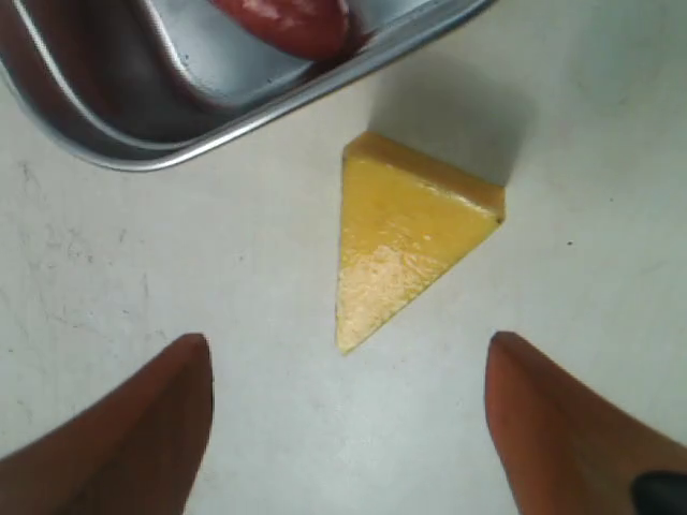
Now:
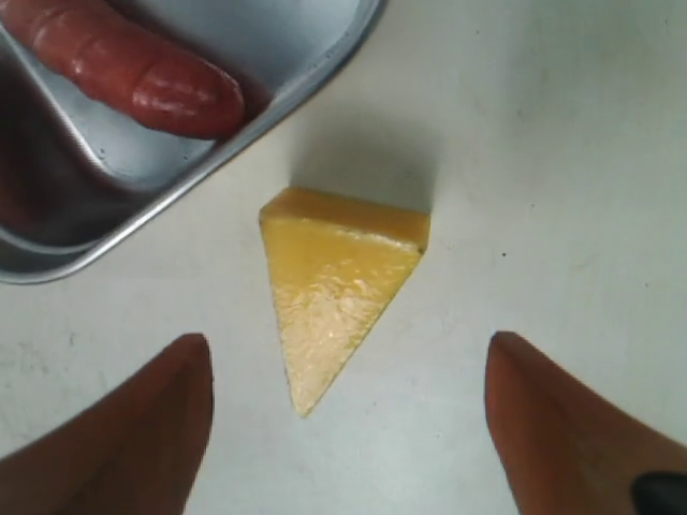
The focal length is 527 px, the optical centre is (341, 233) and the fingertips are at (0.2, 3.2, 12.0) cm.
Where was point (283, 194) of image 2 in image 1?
[364, 137]
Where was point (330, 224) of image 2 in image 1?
[412, 176]
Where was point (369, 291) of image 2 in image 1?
[437, 249]
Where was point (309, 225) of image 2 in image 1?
[392, 172]
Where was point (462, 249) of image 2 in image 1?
[530, 229]
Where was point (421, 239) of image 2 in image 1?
[499, 209]
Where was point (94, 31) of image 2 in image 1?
out of view
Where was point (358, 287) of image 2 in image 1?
[426, 243]
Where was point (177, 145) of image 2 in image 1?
[265, 66]
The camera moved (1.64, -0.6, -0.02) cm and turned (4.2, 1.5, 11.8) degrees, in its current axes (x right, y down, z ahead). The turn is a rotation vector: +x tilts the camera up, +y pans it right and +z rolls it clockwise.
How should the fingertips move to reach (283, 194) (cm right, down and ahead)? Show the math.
In image 1: (364, 137)
Lens distortion: small
Without the rotation = (364, 137) rotated by (-4.2, -1.5, -11.8) degrees = (334, 175)
Parallax in x = 334 - 283 = 51 px
Pixels from centre = 334 - 341 = -7 px
Depth = (focal length * move right - pixels from centre * move ahead) / parallax = (527 * 1.64 - (-7) * (-0.02)) / 51 = (864.28 - 0.14) / 51 = 864.14 / 51 = 16.9 cm
Right of the camera = (x - centre x) * depth / focal length = (283 - 341) * 16.9 / 527 = -1.9 cm
Down from the camera = (y - centre y) * depth / focal length = (194 - 233) * 16.9 / 527 = -1.3 cm
Offset = (right, down, depth) - fingertips = (-1.9, -1.3, 16.9) - (0.2, 3.2, 12.0) = (-2.1, -4.5, 4.9) cm
Would closing now pinch that exact spot? no
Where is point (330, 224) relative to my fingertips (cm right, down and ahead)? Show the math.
In image 1: (412, 176)
Lens distortion: small
Without the rotation = (412, 176) rotated by (-4.2, -1.5, -11.8) degrees = (389, 203)
Parallax in x = 389 - 330 = 59 px
Pixels from centre = 389 - 341 = 48 px
Depth = (focal length * move right - pixels from centre * move ahead) / parallax = (527 * 1.64 - 48 * (-0.02)) / 59 = (864.28 - (-0.96)) / 59 = 865.24 / 59 = 14.7 cm
Right of the camera = (x - centre x) * depth / focal length = (330 - 341) * 14.7 / 527 = -0.3 cm
Down from the camera = (y - centre y) * depth / focal length = (224 - 233) * 14.7 / 527 = -0.3 cm
Offset = (right, down, depth) - fingertips = (-0.3, -0.3, 14.7) - (0.2, 3.2, 12.0) = (-0.5, -3.5, 2.7) cm
Would closing now pinch that exact spot? no
